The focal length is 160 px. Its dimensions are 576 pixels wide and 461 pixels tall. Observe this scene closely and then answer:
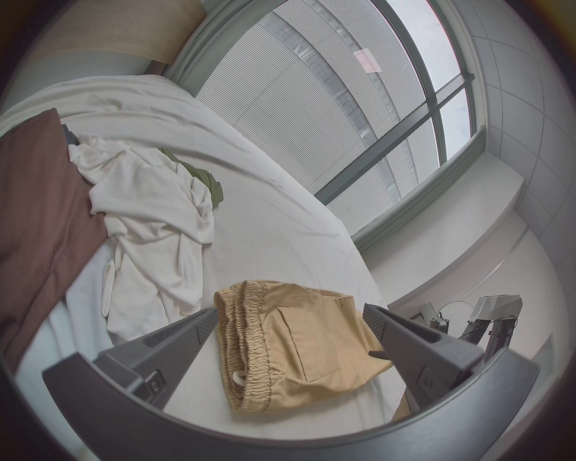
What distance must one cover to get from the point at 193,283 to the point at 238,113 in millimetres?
1135

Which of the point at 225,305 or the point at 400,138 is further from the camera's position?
the point at 400,138

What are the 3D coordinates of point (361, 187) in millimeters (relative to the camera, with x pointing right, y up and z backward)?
(720, 425, -1411)

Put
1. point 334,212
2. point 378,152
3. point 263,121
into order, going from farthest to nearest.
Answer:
point 334,212, point 378,152, point 263,121

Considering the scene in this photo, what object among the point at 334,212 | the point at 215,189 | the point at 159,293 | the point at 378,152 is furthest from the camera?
the point at 334,212

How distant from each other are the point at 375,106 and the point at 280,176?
42.22 inches

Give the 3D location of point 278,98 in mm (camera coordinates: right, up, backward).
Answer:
(-63, 907, -863)

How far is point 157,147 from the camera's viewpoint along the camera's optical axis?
0.247m

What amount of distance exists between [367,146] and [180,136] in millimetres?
1451

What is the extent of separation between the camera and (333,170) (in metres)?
1.350

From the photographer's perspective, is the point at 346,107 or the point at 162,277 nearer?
the point at 162,277

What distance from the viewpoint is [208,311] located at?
0.272 feet

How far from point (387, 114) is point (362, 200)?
0.882 metres

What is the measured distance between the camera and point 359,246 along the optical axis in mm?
1862

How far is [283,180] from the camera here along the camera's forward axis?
0.865m

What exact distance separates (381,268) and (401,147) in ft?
4.693

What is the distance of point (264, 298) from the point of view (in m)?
0.196

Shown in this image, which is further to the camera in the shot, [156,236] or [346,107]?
[346,107]

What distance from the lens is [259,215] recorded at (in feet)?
1.366

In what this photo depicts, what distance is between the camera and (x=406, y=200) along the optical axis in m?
1.502

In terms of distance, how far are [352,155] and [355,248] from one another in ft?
2.754

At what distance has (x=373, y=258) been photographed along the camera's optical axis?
1.903 metres

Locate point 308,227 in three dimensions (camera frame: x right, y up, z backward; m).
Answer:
(0.087, 0.016, -0.652)
